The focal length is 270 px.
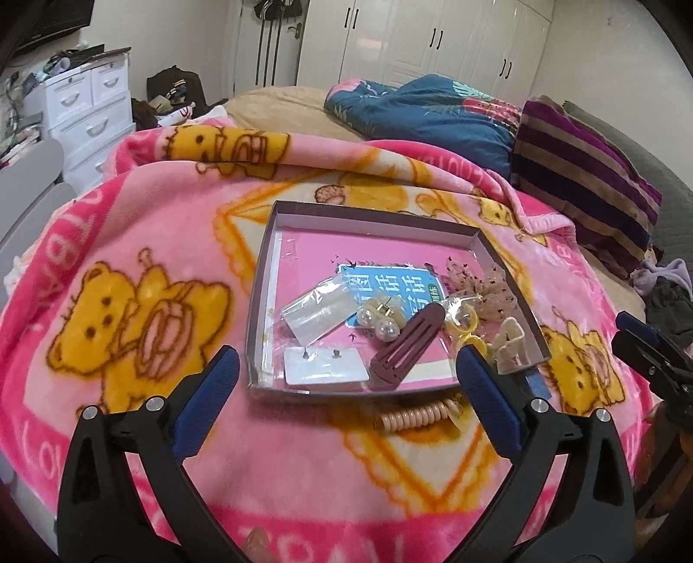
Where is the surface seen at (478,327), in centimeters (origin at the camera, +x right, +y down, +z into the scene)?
(14.0, 5.4, 25.4)

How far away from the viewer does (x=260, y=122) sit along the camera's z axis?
0.668m

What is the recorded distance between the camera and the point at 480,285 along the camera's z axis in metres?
0.289

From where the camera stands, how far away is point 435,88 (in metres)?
0.570

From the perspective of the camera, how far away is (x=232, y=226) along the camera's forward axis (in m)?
0.313

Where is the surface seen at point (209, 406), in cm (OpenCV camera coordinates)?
(-4.9, 4.6, 7.8)

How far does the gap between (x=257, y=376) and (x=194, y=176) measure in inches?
12.49

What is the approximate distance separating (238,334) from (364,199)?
294 mm

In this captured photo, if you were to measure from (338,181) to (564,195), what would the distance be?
21.74 inches

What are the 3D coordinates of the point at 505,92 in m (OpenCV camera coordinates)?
(1.658, -1.910, 1.912)

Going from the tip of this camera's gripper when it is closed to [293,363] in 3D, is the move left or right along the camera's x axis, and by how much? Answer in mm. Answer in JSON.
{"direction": "left", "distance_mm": 42}

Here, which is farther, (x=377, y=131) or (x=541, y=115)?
(x=377, y=131)

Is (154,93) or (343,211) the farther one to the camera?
(154,93)

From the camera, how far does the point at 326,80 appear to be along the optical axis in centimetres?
200.7

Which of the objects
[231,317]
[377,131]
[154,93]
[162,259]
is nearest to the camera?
[231,317]

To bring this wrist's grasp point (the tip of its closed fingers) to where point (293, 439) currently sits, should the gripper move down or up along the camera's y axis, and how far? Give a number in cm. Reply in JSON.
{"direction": "down", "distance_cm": 8.7}

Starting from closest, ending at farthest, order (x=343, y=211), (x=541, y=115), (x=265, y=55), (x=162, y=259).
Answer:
1. (x=162, y=259)
2. (x=343, y=211)
3. (x=541, y=115)
4. (x=265, y=55)

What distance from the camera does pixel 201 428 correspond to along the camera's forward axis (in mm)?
70

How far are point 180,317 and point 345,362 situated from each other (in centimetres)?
16.0

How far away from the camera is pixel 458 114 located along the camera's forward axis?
53.4 centimetres

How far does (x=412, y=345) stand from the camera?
24.2 cm

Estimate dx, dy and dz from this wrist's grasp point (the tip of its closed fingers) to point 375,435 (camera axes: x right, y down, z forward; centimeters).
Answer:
(2.3, 9.2, 5.5)

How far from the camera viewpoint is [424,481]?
159 mm

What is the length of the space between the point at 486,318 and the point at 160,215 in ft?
1.401

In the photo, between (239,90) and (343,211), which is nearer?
(343,211)

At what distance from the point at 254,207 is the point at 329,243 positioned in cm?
12.2

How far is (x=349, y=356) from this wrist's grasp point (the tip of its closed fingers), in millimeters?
94
